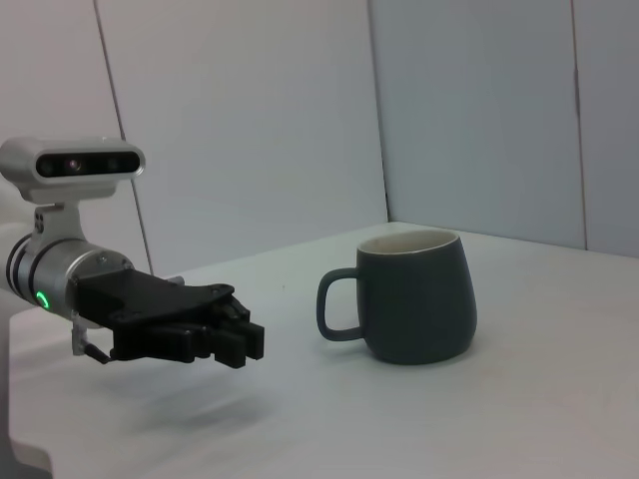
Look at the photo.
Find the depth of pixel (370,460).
Around 34.3 cm.
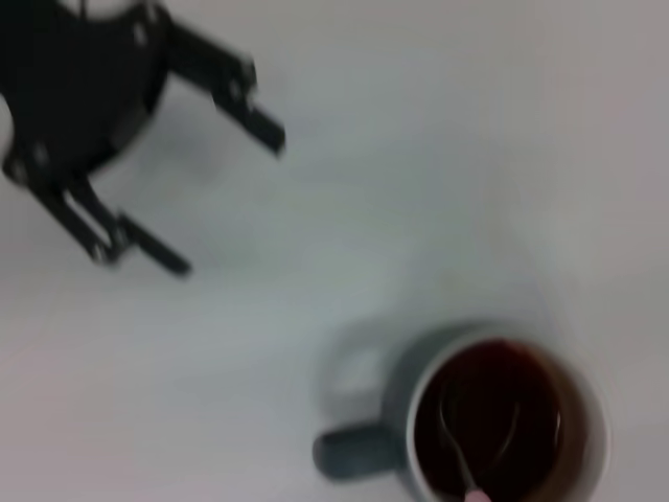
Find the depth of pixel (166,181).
Around 34.9 cm.
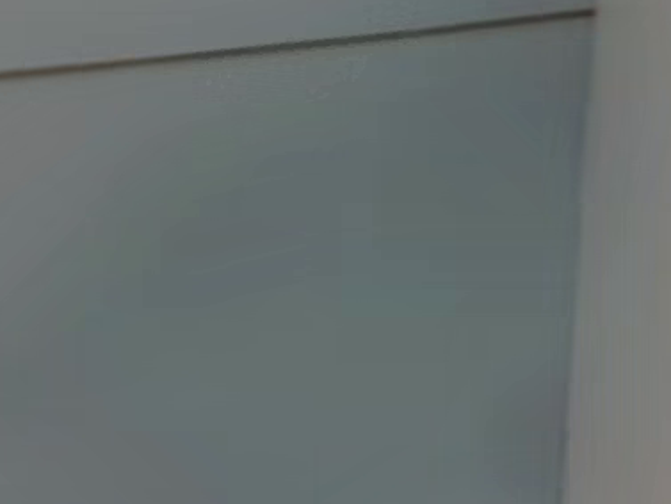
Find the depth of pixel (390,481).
Around 70.8 cm.
